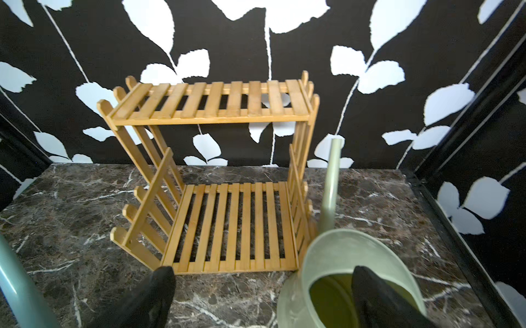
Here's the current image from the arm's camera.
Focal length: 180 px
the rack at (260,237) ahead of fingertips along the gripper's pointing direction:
0.241 meters
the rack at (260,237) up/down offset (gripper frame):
down by 0.224 meters
